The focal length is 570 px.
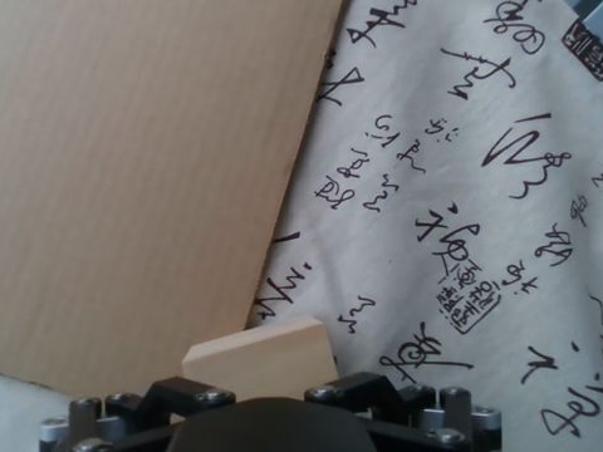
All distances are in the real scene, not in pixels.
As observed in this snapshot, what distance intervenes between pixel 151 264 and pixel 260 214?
0.06 metres

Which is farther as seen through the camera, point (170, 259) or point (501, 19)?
point (501, 19)

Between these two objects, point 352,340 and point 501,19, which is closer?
point 352,340

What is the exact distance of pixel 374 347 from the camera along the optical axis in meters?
0.29

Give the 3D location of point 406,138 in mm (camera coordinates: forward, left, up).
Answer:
(307, -56, 47)

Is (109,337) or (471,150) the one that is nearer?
(109,337)

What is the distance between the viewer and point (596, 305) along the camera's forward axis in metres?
0.30

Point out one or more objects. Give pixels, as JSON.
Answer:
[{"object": "block", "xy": [260, 355]}]

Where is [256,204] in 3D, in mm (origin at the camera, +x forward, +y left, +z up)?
(296, 23, 12)

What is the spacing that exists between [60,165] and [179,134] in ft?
0.21

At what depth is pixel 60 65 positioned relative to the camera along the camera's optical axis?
304 mm

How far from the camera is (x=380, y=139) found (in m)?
0.31

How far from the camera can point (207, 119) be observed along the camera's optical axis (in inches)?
11.90

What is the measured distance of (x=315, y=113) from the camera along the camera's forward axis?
1.026 ft

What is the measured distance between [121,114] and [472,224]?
0.642 feet

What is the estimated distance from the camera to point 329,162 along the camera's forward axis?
0.31 metres

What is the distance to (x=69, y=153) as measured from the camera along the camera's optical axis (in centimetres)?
29.7

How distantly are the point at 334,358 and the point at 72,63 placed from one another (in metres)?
0.21
